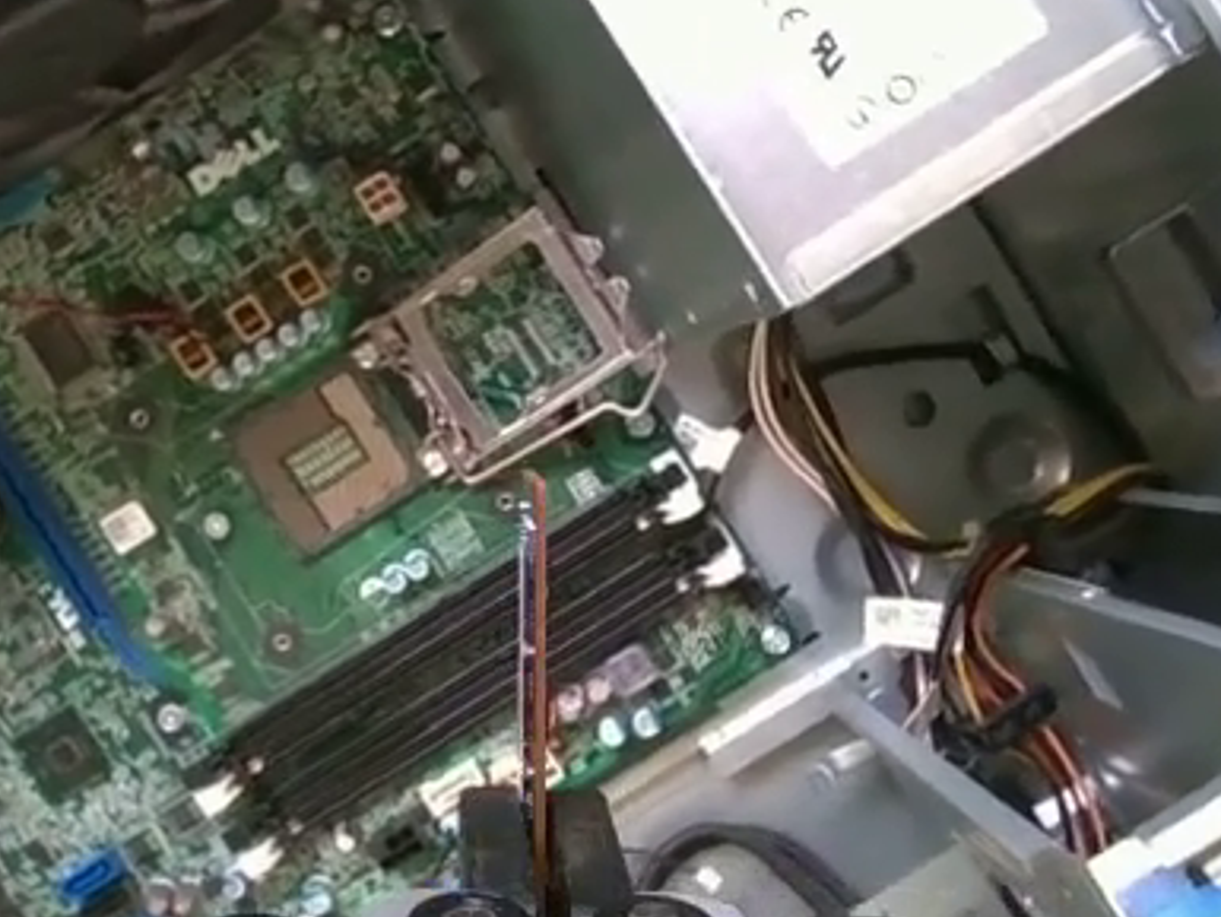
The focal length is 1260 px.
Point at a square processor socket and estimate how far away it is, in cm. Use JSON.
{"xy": [328, 458], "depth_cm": 35.1}
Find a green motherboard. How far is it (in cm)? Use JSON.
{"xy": [179, 506], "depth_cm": 35.4}
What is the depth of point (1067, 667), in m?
0.308
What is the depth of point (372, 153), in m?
0.347
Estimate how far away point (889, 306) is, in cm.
35.6
